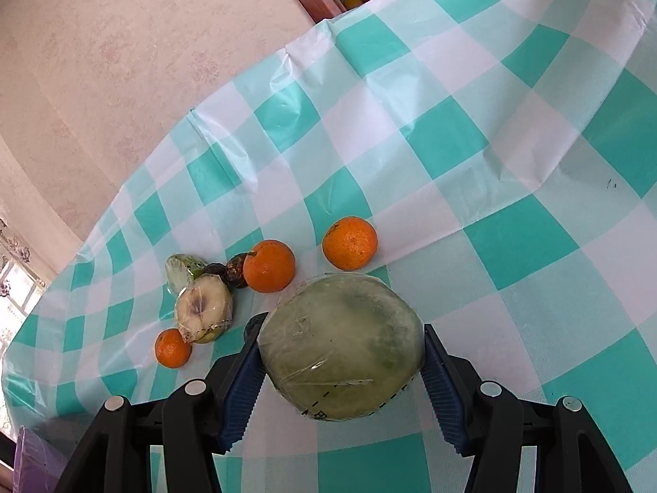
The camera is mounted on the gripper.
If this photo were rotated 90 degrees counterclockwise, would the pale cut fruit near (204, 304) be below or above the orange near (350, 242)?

below

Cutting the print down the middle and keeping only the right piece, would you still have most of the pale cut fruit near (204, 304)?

no

